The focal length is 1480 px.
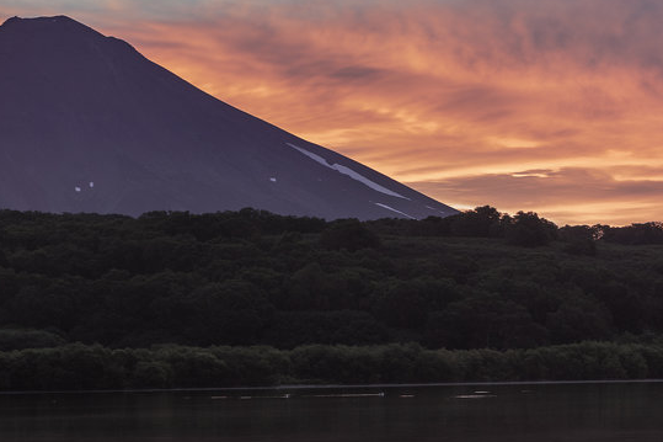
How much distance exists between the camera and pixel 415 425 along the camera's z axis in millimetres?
56730

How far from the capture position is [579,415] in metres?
63.4

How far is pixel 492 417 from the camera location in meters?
61.5

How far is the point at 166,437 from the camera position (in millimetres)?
50239

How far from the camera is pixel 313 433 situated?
51.4 m

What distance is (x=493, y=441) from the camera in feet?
151

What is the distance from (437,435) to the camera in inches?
1965

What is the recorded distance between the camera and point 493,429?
53.0 metres
